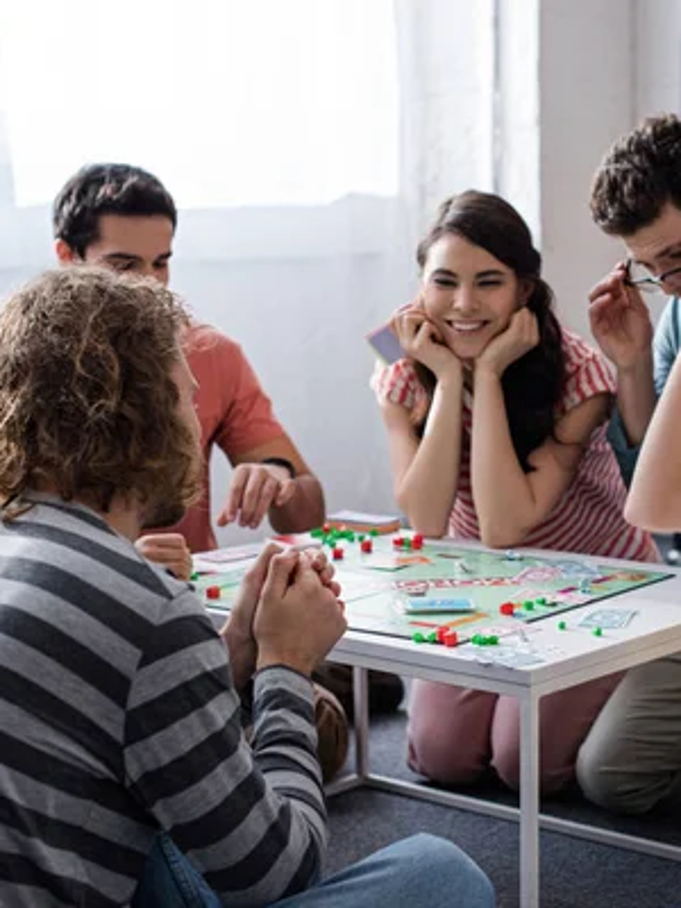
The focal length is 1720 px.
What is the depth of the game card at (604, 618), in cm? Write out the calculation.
Endpoints: (580, 618), (634, 617)
Actual span ≈ 6.4 cm
Apparent span = sqrt((634 - 580)^2 + (618 - 617)^2) = 54 px
Distance = focal length * actual span / apparent span = 1720 * 6.4 / 54 = 203.9 cm
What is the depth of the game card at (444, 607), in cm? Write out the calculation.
Endpoints: (404, 607), (474, 607)
Actual span ≈ 8.6 cm
Apparent span = 474 - 404 = 70 px
Distance = focal length * actual span / apparent span = 1720 * 8.6 / 70 = 211.3 cm
